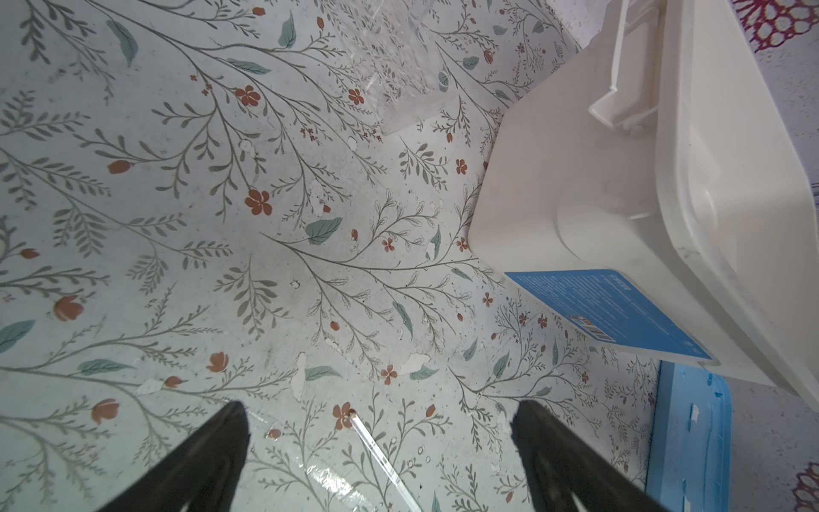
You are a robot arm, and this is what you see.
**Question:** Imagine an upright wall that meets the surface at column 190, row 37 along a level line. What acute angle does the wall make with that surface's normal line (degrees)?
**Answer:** 0 degrees

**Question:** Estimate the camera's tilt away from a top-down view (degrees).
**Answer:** 33 degrees

